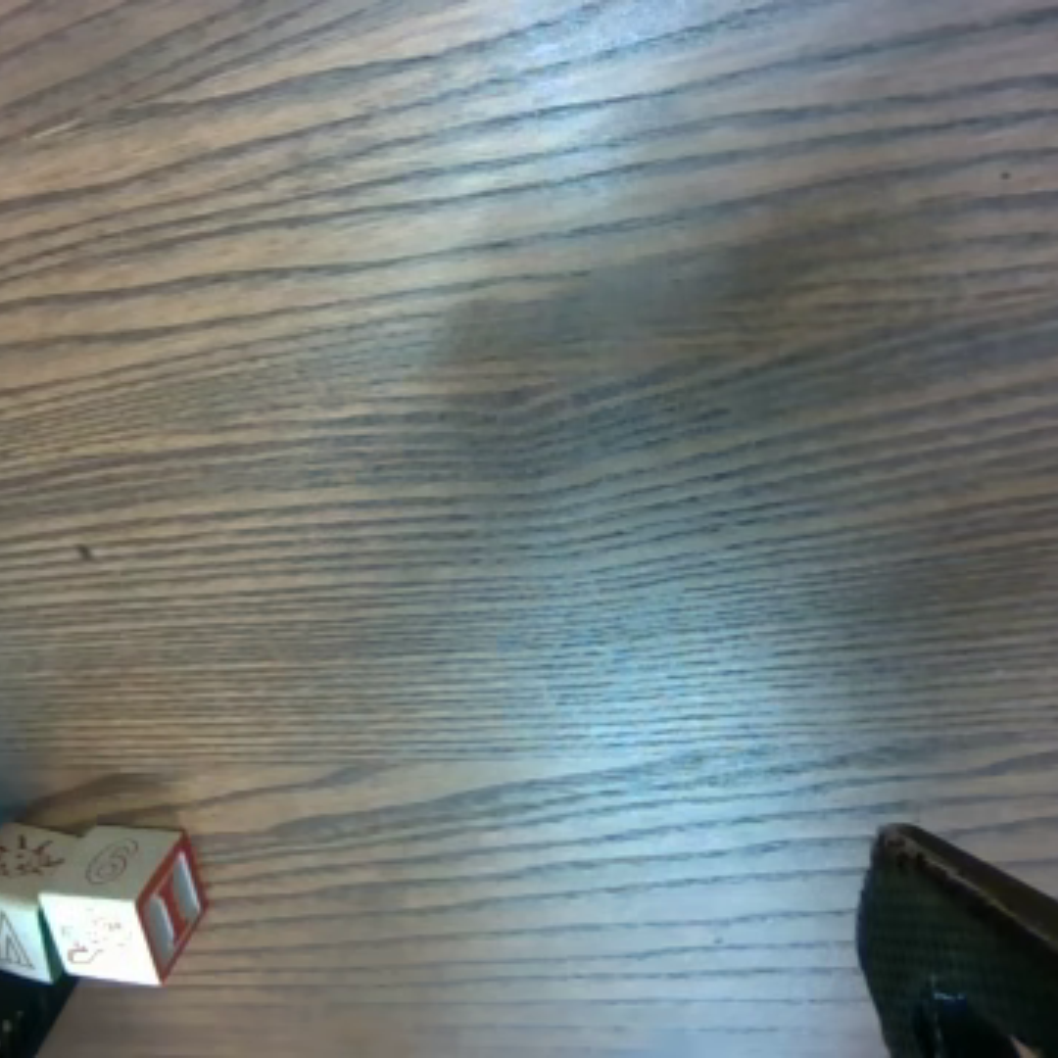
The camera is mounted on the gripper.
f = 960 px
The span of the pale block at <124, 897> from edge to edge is 5cm.
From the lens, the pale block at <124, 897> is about 25cm away.
